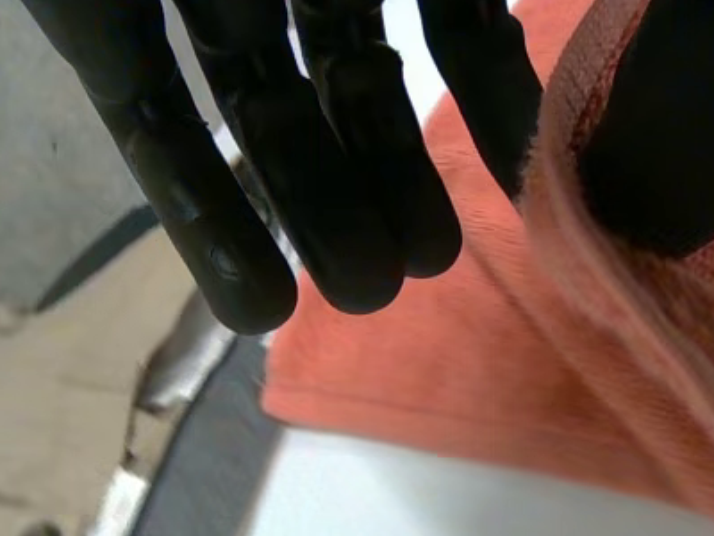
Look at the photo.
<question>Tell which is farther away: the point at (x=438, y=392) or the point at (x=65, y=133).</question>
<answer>point at (x=65, y=133)</answer>
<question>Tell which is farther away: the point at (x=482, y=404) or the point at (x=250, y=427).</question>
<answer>point at (x=250, y=427)</answer>
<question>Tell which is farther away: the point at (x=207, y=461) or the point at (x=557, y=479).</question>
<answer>point at (x=207, y=461)</answer>
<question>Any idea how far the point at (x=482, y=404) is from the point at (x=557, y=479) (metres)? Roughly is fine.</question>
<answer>0.04</answer>
